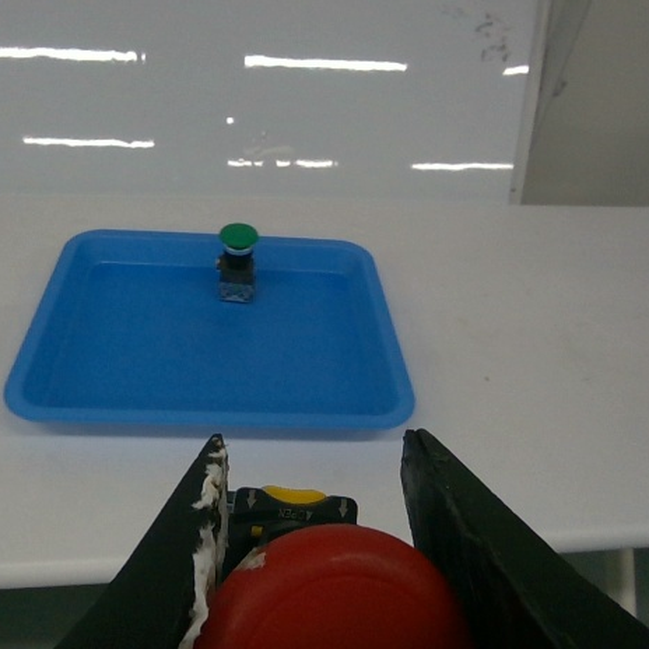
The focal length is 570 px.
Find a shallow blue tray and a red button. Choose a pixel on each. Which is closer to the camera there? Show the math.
Shallow blue tray: pixel (146, 399), depth ≈ 47.6 cm
Red button: pixel (327, 589), depth ≈ 7.1 cm
Comparison: 7.1 < 47.6
Closer: red button
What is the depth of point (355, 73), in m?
0.737
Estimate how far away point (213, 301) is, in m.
0.582
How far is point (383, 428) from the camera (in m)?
0.445
